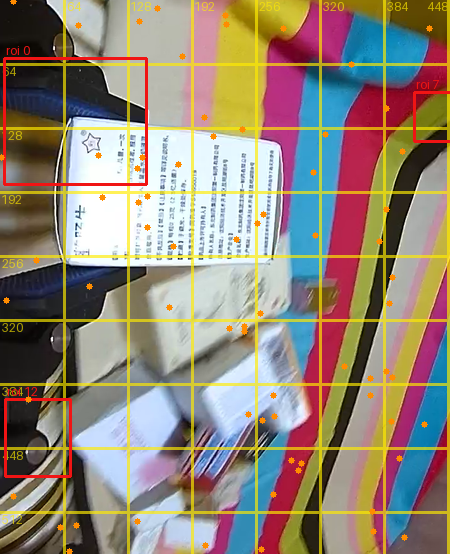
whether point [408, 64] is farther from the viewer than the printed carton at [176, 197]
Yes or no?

Yes

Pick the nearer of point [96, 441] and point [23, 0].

point [23, 0]

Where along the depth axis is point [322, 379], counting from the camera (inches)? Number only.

16.9

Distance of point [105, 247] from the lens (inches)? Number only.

3.8

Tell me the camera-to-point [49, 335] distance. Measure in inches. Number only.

3.0

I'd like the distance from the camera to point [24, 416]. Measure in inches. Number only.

2.9

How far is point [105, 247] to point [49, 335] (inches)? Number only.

1.1

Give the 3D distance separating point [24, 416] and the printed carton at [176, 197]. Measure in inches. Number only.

2.6

